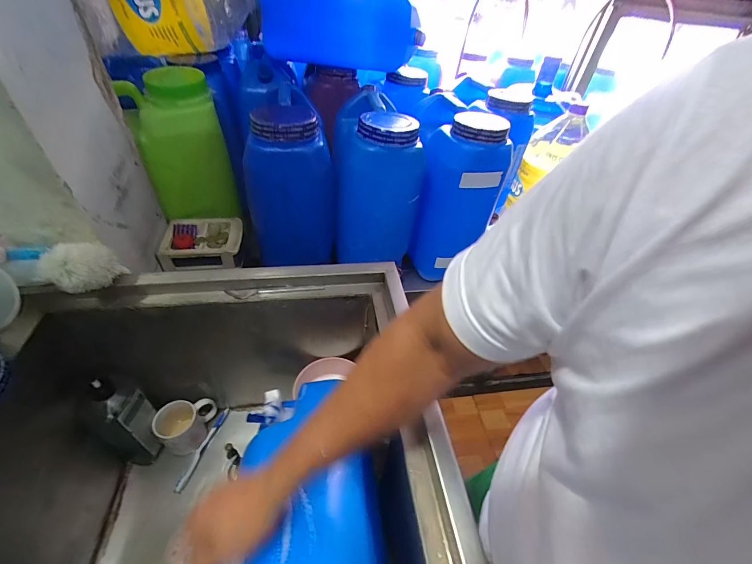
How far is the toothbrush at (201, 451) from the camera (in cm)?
74.4
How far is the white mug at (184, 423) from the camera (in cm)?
73.4
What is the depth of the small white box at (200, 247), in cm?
78.8
